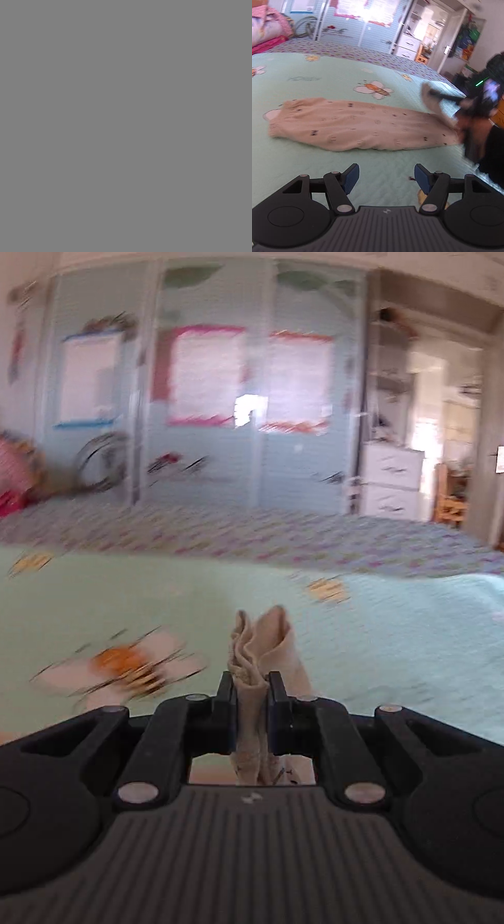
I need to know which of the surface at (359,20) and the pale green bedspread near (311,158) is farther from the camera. The surface at (359,20) is farther.
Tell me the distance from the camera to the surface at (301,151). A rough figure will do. Depth: 24 cm.
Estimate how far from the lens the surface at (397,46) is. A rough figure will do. The camera is 213 cm from the surface at (397,46).
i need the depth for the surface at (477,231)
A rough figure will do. About 3 cm.
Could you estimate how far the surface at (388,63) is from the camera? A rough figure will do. Looks like 103 cm.
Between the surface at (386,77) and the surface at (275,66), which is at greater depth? Probably the surface at (386,77).
